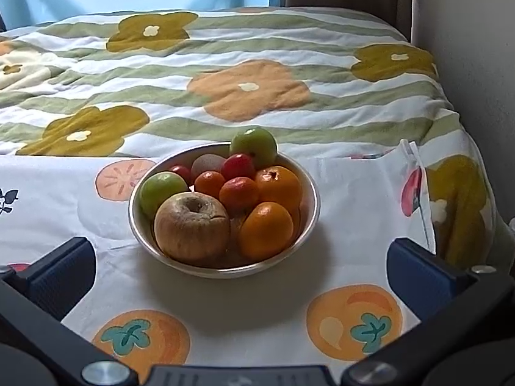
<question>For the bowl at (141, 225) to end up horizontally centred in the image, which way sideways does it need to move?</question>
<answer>right</answer>
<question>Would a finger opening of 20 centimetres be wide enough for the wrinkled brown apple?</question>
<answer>Yes</answer>
